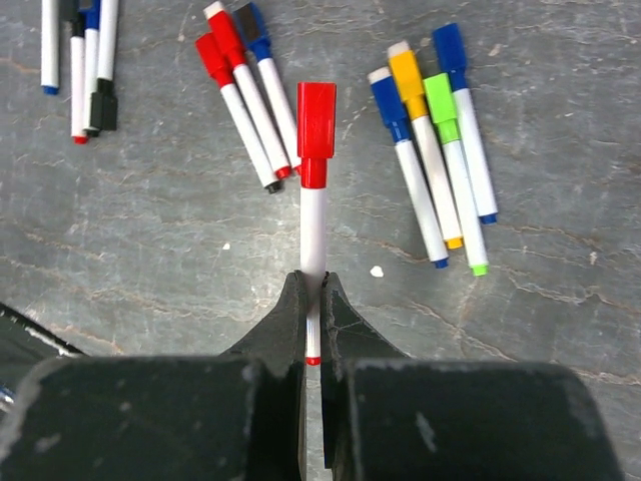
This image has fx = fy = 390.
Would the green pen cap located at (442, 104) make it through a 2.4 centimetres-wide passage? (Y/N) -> Y
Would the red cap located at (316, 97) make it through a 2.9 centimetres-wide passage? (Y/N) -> Y
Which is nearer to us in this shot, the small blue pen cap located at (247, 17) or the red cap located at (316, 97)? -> The red cap
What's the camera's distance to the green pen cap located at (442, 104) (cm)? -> 20.1 centimetres
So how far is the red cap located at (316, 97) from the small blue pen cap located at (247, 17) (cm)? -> 14.3 centimetres
